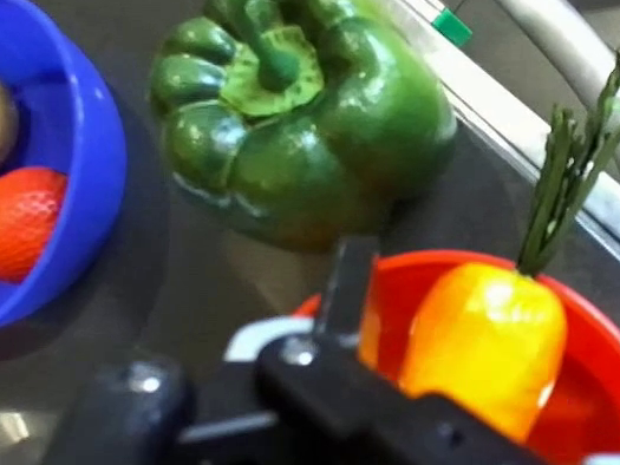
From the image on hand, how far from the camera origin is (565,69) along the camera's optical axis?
1.195 ft

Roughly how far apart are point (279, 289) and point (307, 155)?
0.106m

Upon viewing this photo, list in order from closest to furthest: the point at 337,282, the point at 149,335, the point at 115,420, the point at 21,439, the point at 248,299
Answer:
1. the point at 115,420
2. the point at 337,282
3. the point at 248,299
4. the point at 149,335
5. the point at 21,439

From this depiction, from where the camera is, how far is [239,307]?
33.1 centimetres

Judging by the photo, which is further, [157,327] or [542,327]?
[157,327]

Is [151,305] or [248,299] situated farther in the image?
[151,305]

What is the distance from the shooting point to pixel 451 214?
0.952ft

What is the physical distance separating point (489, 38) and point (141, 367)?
1.165 m

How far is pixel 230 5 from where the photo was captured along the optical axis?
0.246m

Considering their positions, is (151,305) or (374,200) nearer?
(374,200)

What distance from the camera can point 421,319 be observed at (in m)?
0.219

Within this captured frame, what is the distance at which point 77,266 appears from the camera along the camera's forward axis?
34.1 centimetres

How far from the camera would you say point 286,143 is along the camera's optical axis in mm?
227

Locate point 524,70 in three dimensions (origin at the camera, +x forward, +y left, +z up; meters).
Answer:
(1.175, -0.299, 0.228)

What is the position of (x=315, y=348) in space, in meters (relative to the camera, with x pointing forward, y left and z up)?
(0.120, -0.001, -0.016)

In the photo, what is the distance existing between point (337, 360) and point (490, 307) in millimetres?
96

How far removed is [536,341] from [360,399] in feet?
0.359

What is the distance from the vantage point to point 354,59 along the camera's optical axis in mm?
227

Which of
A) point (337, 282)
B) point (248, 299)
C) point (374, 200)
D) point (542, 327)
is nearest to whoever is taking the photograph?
point (337, 282)

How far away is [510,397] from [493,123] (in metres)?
0.120

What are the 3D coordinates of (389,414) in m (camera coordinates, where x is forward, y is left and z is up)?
(0.098, -0.009, -0.020)

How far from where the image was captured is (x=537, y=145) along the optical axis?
0.290 m

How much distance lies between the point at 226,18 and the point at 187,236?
11.9cm
